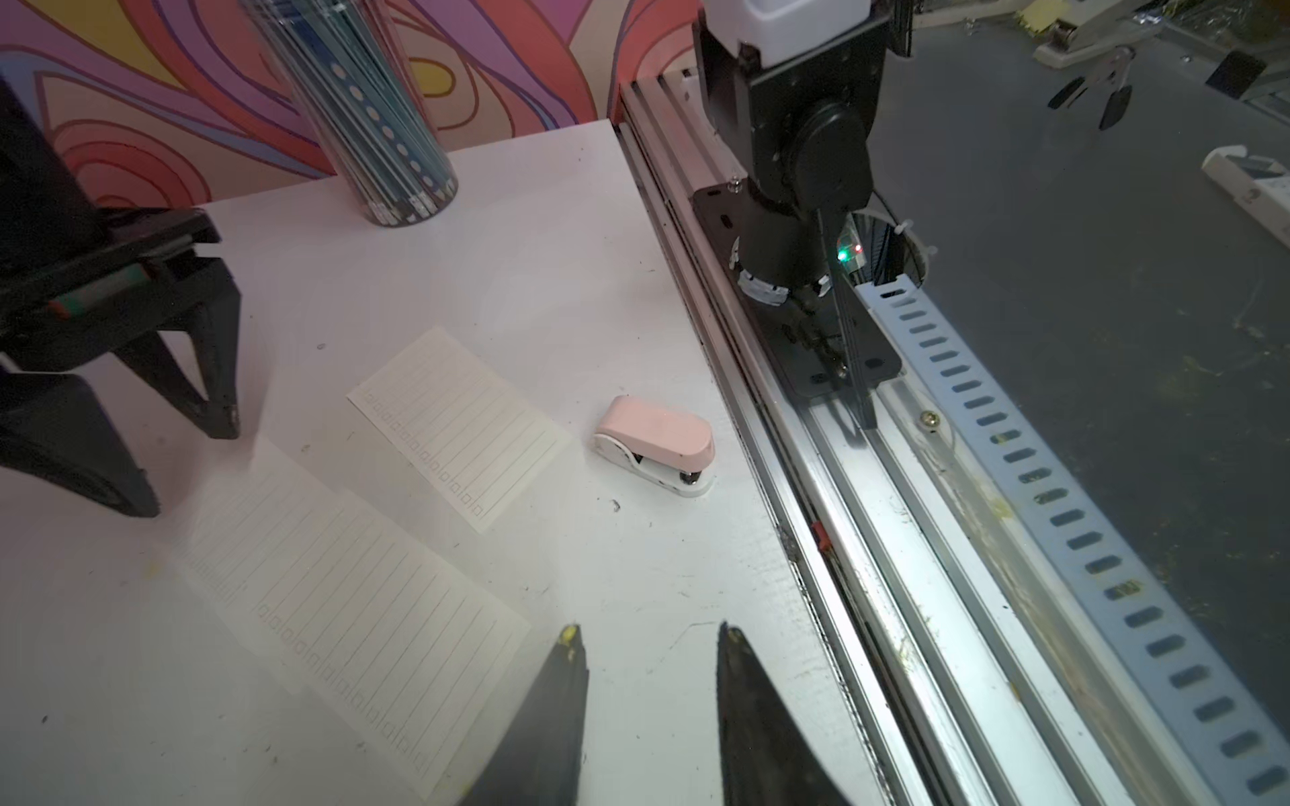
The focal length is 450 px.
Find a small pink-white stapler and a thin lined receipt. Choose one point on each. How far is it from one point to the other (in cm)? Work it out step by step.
Small pink-white stapler: at (652, 440), depth ≈ 22.1 cm
Thin lined receipt: at (454, 418), depth ≈ 27.6 cm
Offset in the image plane ≈ 12.1 cm
Depth offset = 27.6 - 22.1 = 5.5 cm
Distance = √(offset in the image plane² + depth offset²) = √(12.1² + 5.5²) = 13.3 cm
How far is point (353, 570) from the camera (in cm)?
23.1
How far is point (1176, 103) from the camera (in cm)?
39.3
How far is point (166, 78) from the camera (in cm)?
38.6
